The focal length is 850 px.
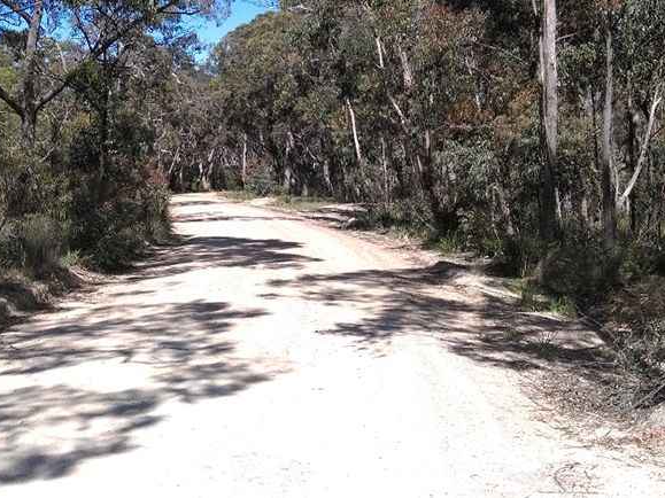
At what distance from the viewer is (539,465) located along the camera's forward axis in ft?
17.6

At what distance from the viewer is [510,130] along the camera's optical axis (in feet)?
62.3

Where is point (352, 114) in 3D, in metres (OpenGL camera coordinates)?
(0.81, 5.53, -34.82)

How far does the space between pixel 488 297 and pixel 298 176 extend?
56525mm

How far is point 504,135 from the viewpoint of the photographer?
19.1 m

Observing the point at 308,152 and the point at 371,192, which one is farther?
the point at 308,152

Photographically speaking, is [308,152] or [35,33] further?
[308,152]

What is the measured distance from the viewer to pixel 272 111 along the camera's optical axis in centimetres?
5206

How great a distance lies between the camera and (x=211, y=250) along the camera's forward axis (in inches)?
794

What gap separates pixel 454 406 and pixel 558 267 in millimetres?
7407

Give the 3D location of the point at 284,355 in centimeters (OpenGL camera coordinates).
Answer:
(-48, -107, -858)

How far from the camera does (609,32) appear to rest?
1694cm

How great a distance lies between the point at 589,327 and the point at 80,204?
1058cm

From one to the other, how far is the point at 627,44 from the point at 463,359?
12.1 metres

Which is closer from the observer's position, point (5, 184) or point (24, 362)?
point (24, 362)

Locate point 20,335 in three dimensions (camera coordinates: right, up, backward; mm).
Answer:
(-3465, -965, -9736)

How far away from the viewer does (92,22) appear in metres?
20.7

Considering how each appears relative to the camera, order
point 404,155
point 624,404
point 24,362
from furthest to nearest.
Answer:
point 404,155 > point 24,362 > point 624,404

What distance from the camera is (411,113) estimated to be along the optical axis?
80.1 feet

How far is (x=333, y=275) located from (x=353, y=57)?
45.1 feet

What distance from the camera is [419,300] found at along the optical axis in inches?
503

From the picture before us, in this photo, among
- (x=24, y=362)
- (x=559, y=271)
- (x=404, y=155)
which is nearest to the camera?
(x=24, y=362)

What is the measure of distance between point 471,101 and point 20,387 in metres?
16.1
